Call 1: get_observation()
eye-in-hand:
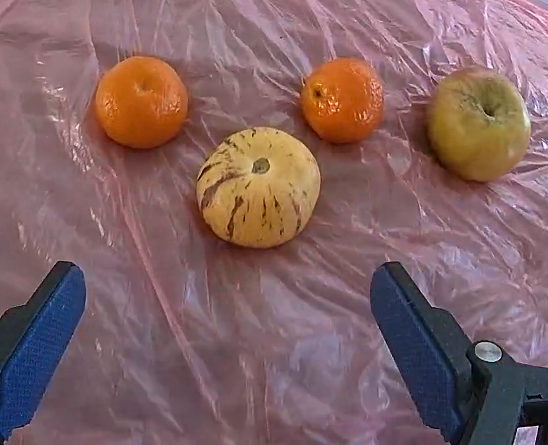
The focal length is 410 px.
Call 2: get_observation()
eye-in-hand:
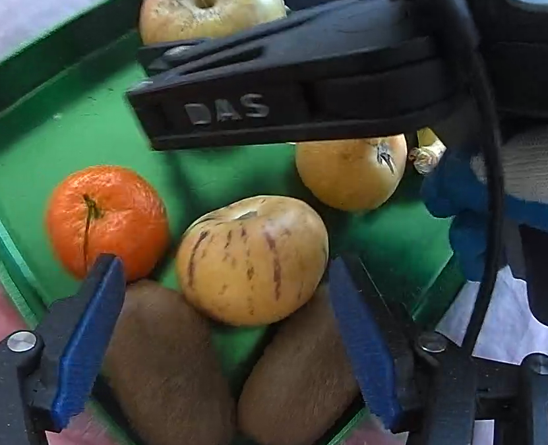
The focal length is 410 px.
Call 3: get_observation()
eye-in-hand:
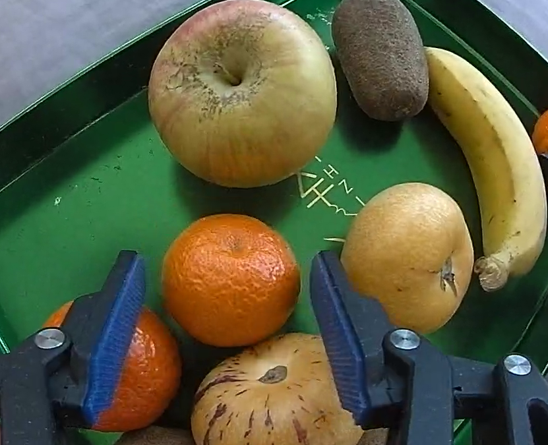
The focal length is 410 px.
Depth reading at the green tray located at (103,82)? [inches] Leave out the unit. 6.1
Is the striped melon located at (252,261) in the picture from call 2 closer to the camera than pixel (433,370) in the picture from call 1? no
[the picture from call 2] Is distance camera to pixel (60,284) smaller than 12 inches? yes
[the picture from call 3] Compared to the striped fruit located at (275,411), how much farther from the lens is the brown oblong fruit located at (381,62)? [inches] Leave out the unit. 2.5
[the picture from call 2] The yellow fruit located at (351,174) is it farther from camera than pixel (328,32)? yes
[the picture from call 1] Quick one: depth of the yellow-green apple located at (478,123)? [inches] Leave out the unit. 7.8
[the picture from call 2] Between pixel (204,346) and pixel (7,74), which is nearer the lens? pixel (204,346)
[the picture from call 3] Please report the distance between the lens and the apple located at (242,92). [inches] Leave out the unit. 4.8
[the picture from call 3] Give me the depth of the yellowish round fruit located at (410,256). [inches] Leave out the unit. 4.8
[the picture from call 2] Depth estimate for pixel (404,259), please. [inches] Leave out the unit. 7.0
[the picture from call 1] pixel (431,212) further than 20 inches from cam no
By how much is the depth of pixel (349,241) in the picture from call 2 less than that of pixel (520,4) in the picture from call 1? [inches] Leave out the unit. 6.0
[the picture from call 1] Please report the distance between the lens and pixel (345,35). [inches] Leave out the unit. 9.3
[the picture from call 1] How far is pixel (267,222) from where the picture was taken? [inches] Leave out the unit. 6.5
